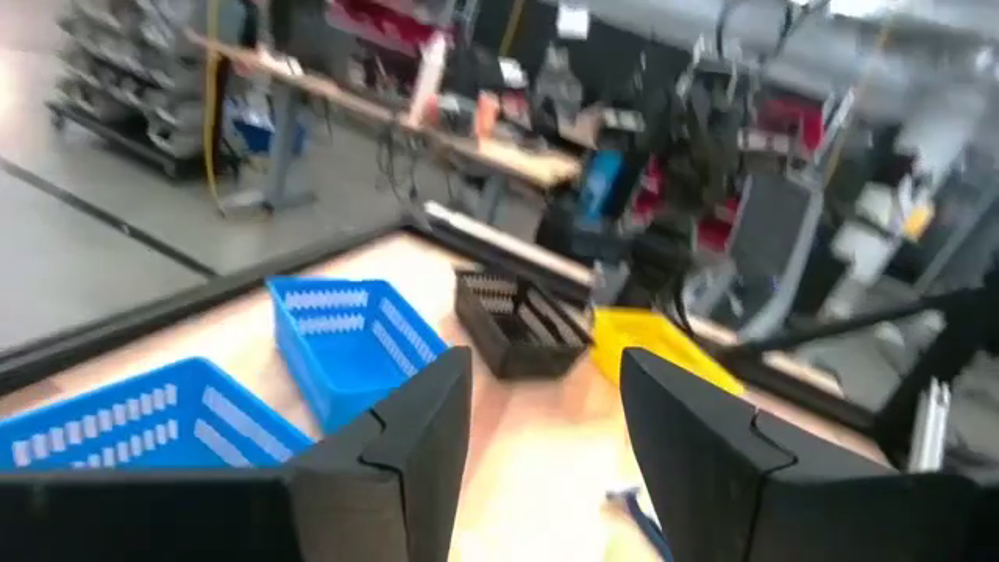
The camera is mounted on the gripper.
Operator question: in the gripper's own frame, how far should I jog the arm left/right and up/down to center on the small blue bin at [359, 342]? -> left: 15 cm, down: 16 cm
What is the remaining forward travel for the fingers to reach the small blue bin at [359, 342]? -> 33 cm
